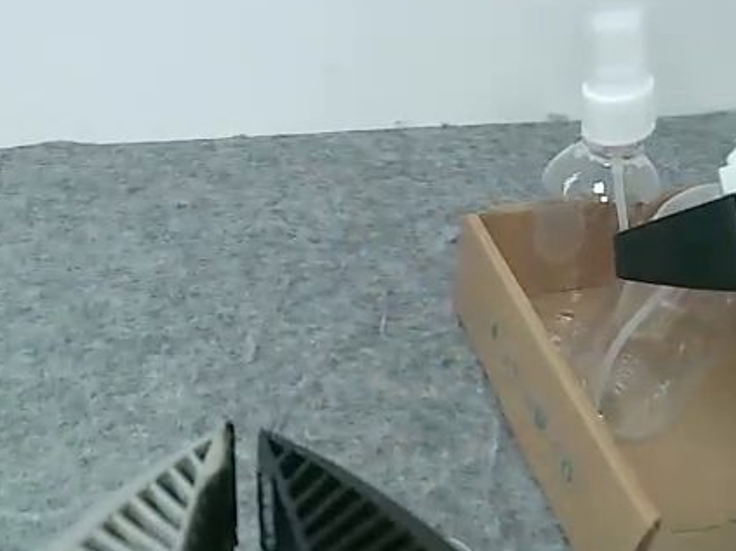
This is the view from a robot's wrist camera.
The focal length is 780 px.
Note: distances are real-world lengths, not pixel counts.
The spot at [392, 487] is how far from the spot at [131, 256]?
~18.1 cm.
How far away from the viewer does the spot at [47, 169] sit?
~44.0 cm.
Is it the spot at [33, 338] or the spot at [23, 181] that's farther from the camera?
The spot at [23, 181].
Camera-to-spot at [131, 256] range?
~38.3 cm.
